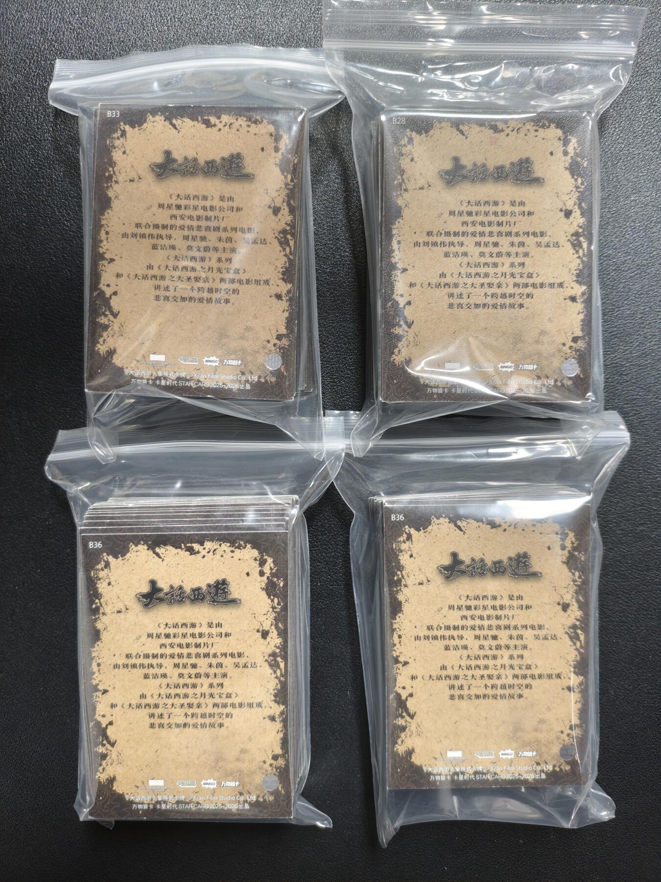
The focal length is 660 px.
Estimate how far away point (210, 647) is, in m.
0.20
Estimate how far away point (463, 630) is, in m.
0.20
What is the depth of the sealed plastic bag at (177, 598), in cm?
21.0
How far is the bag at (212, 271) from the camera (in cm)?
20.8
